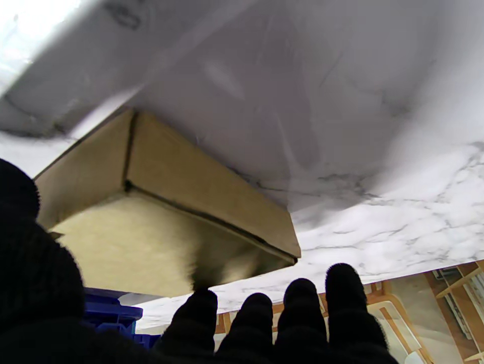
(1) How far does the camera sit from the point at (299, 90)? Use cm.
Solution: The point at (299, 90) sits about 9.3 cm away.
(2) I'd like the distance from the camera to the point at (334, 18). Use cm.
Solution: It's roughly 7.5 cm from the lens.
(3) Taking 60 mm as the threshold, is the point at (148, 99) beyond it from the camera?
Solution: yes
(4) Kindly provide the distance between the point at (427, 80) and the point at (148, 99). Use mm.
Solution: About 94 mm, straight-line.
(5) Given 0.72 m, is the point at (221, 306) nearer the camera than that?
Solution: yes
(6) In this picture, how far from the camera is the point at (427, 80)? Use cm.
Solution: 9.5 cm, roughly.
